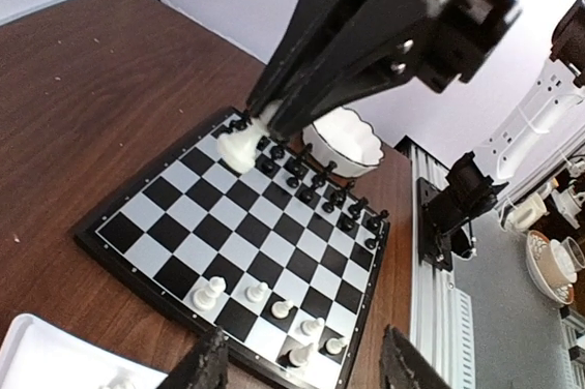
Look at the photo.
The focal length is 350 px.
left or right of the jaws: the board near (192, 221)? Left.
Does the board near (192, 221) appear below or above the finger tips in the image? Above.
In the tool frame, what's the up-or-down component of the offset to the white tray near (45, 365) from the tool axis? Down 12.0 centimeters.
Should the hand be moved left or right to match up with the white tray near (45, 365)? Left.
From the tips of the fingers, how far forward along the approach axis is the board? 20.5 centimeters.
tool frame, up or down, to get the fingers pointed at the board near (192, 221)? Down.
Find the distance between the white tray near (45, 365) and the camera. 17.7 centimeters.
